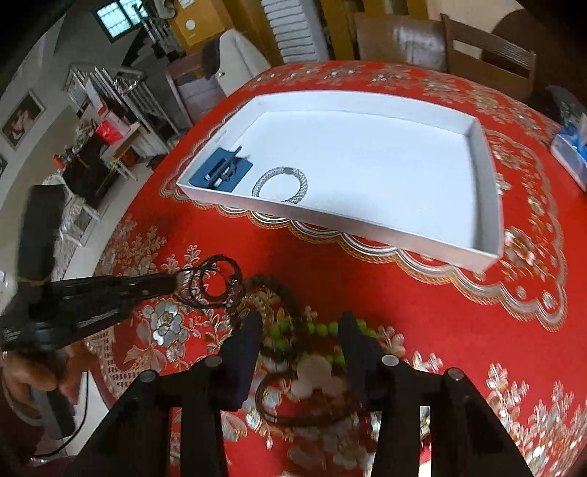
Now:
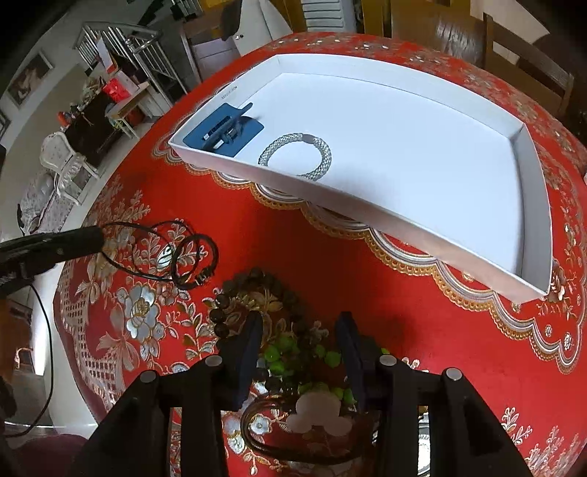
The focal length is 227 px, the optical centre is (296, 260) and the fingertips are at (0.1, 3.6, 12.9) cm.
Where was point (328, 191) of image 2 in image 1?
[307, 210]
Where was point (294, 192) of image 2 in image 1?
[281, 214]
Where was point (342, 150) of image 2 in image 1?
[317, 177]
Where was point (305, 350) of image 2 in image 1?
[300, 327]
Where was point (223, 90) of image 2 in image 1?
[216, 134]
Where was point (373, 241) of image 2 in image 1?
[344, 242]
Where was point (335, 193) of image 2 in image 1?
[313, 210]
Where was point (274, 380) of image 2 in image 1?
[278, 354]
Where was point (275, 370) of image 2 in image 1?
[279, 346]
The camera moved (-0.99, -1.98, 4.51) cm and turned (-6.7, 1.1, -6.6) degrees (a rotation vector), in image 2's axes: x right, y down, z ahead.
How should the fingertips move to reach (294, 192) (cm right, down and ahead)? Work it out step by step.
Same point in image 1: (281, 214)
Lens distortion: small
Corrected for the turn = (281, 214) rotated by (6.7, -1.1, 6.6) degrees = (283, 184)
Shift in x = 283 - 294 = -11 px
Pixels from centre = 283 - 296 = -13 px
Depth = (focal length * move right - pixels from centre * move ahead) / shift = (227 * (-0.99) - (-13) * 4.51) / (-11) = (-224.73 - (-58.63)) / (-11) = -166.1 / (-11) = 15.1 cm
Right of the camera: about -0.1 cm
Down from the camera: about -4.7 cm
Offset = (right, down, depth) - fingertips = (-0.1, -4.7, 15.1) - (0.1, 3.6, 12.9) = (-0.2, -8.3, 2.2) cm
Would the fingertips close on that exact spot? no
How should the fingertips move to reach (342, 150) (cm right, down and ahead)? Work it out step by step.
Same point in image 1: (317, 177)
Lens distortion: too large to triangulate
Depth: about 16.6 cm
Right of the camera: about 3.7 cm
Down from the camera: about -8.9 cm
Offset = (right, down, depth) - fingertips = (3.7, -8.9, 16.6) - (0.1, 3.6, 12.9) = (3.6, -12.5, 3.7) cm
Would the fingertips close on that exact spot? no
